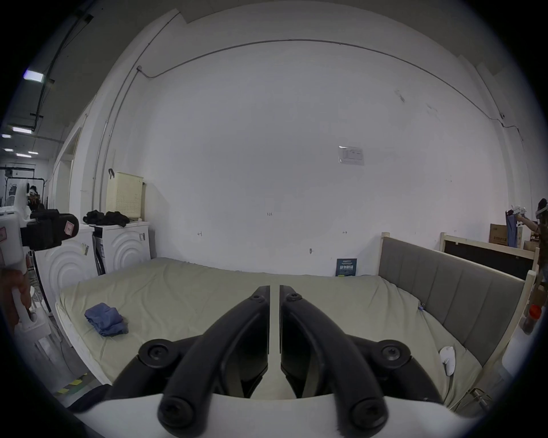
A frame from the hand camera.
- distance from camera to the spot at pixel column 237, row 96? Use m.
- approximately 1.303m
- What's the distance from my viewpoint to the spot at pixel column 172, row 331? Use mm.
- approximately 453mm
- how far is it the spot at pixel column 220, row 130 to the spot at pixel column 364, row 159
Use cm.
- approximately 133.3cm
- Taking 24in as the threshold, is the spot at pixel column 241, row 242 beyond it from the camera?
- yes
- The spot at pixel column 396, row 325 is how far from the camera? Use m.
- approximately 0.459m
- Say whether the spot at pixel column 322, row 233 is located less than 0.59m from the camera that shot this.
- no
